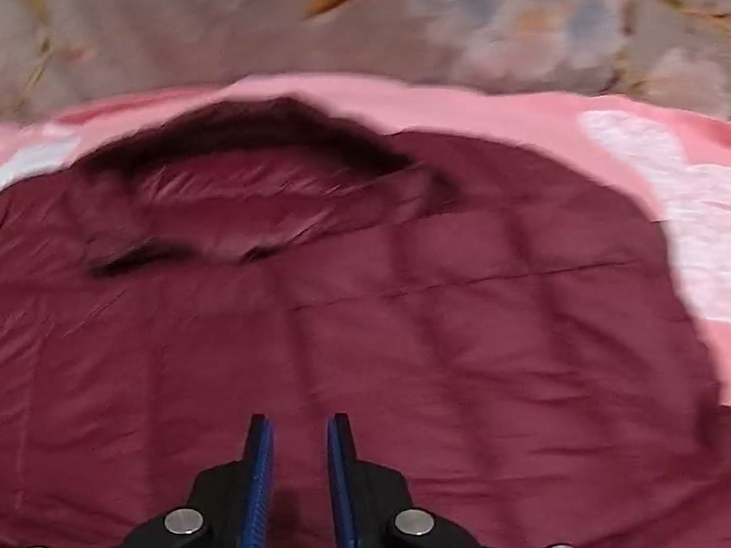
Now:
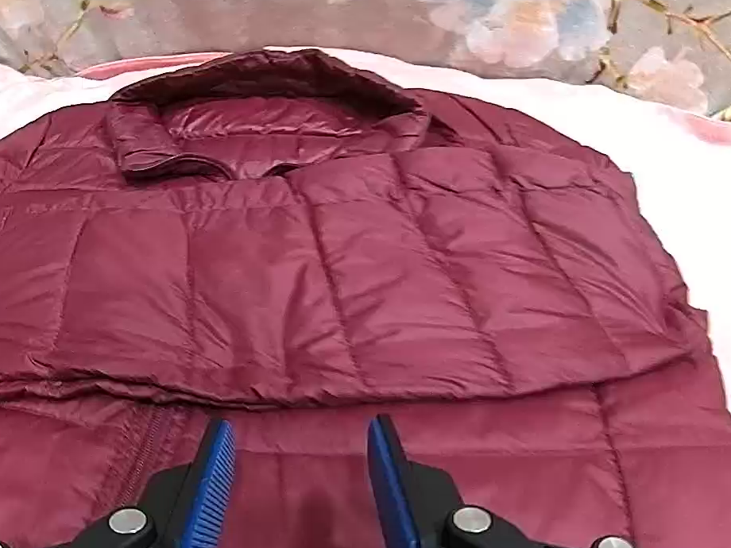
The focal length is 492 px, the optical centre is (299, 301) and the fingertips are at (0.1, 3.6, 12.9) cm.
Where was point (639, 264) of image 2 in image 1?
[672, 368]
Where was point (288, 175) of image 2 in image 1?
[266, 263]
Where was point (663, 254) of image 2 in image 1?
[698, 348]
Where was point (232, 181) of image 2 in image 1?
[205, 269]
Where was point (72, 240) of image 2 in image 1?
[29, 365]
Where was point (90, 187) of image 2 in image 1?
[52, 282]
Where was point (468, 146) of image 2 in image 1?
[475, 208]
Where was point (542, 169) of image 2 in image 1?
[565, 243]
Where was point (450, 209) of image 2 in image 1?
[455, 309]
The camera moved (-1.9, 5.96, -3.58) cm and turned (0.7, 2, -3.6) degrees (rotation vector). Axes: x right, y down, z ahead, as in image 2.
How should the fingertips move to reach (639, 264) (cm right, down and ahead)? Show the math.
In image 1: (672, 368)
Lens distortion: too large to triangulate
Depth by eye ~ 21.7 cm
Right of the camera ~ 18.2 cm
Down from the camera ~ -2.0 cm
Offset = (right, down, depth) - fingertips = (18.2, -2.0, 21.7) - (0.1, 3.6, 12.9) = (18.1, -5.6, 8.8) cm
Would the fingertips close on that exact spot? no
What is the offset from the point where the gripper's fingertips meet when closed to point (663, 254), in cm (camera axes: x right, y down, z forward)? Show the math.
In image 1: (698, 348)
Lens distortion: too large to triangulate
Depth by eye ~ 22.0 cm
Right of the camera ~ 20.5 cm
Down from the camera ~ -2.6 cm
Offset = (right, down, depth) - fingertips = (20.5, -2.6, 22.0) - (0.1, 3.6, 12.9) = (20.4, -6.2, 9.1) cm
Would the fingertips close on that exact spot? no
